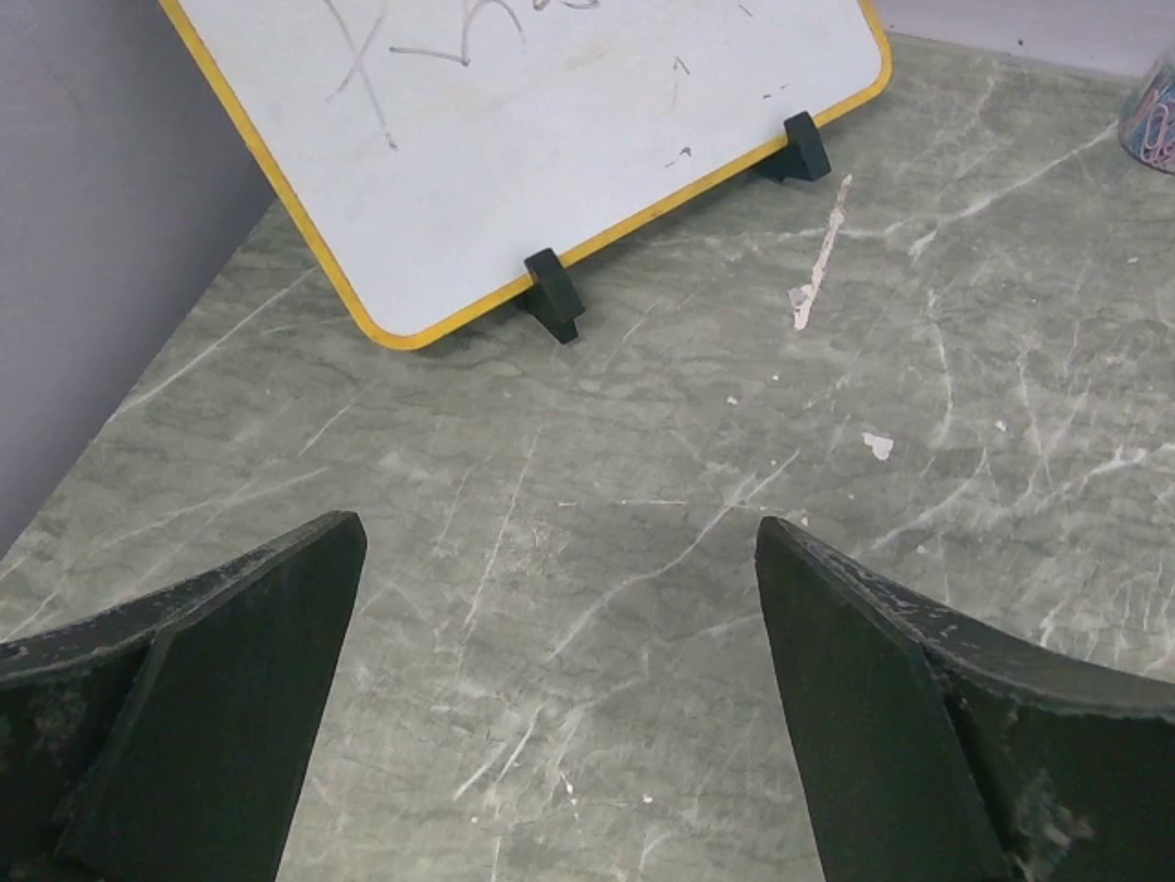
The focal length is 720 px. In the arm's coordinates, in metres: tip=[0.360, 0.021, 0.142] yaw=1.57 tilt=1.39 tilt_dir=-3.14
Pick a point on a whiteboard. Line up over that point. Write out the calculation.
Whiteboard: pixel (437, 142)
Where the gripper would land: (598, 672)
Gap right in the picture ~ -0.066 m
Gap up in the picture ~ 0.199 m
Picture right, in the arm's axes = (cos(yaw), sin(yaw)) = (cos(1.57), sin(1.57)) = (0.001, 1.000)
Picture up, in the arm's axes = (-sin(yaw), cos(yaw)) = (-1.000, 0.001)
Move = gap right * picture right + gap up * picture up = -0.066 * (0.001, 1.000) + 0.199 * (-1.000, 0.001) = (-0.199, -0.066) m
Goal = tip + move = (0.360, 0.021) + (-0.199, -0.066) = (0.161, -0.045) m
Length of the move = sqrt((-0.199)**2 + (-0.066)**2) = 0.210 m
Lined up before moving (within 0.02 m)? 0.210 >= 0.02, so no
